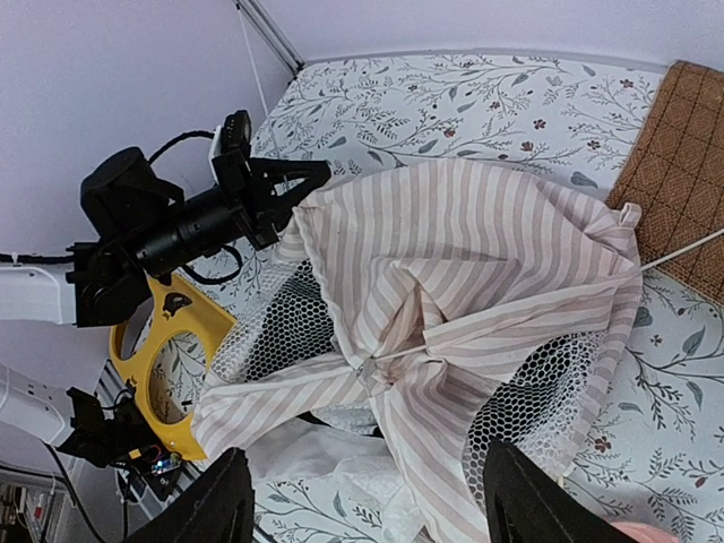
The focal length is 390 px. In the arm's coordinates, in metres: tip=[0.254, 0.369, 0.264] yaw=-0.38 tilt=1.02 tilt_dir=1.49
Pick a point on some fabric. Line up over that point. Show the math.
Fabric: pixel (475, 260)
Spot straight below the gripper: (480, 458)
Gap right in the picture ≈ 0.011 m
Gap up in the picture ≈ 0.170 m
Picture right, in the arm's axes = (cos(yaw), sin(yaw)) = (cos(-0.38), sin(-0.38)) = (0.929, -0.371)
Picture up, in the arm's axes = (-sin(yaw), cos(yaw)) = (0.371, 0.929)
Move = gap right * picture right + gap up * picture up = 0.011 * (0.929, -0.371) + 0.170 * (0.371, 0.929) = (0.073, 0.154) m
New position = tip + move = (0.254, 0.369) + (0.073, 0.154) = (0.327, 0.523) m
Distance to move = sqrt(0.073^2 + 0.154^2) = 0.170 m
Already lined up (within 0.02 m)? 0.170 >= 0.02, so no
